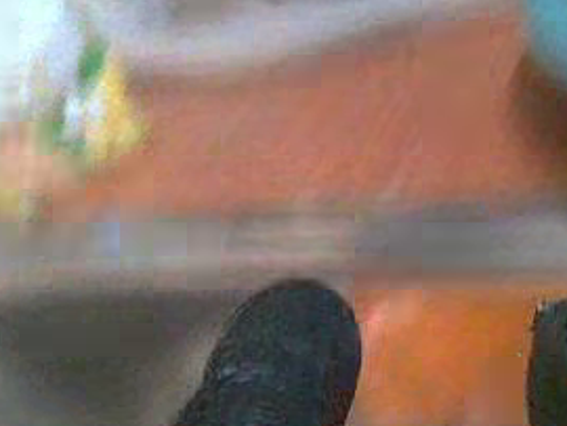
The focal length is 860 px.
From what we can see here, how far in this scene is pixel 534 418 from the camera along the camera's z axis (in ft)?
0.32

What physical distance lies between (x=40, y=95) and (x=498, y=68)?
0.18 m

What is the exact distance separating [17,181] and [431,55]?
17.4 centimetres

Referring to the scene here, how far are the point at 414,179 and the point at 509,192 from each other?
3.6 centimetres

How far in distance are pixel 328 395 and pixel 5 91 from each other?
0.961ft

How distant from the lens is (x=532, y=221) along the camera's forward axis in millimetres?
218

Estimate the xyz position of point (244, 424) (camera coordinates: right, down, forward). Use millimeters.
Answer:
(-3, 17, 68)

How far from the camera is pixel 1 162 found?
0.35 meters

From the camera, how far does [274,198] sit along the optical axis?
29.2cm

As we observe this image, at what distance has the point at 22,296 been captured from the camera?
30.4cm

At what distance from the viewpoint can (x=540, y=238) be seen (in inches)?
8.33

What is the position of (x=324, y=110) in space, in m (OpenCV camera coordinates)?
(0.016, -0.040, 0.335)

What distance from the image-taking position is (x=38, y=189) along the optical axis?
358mm

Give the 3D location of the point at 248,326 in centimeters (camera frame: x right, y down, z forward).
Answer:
(-0.3, 1.2, 8.6)

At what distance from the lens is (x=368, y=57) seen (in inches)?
14.13

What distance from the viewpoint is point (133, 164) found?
14.27 inches
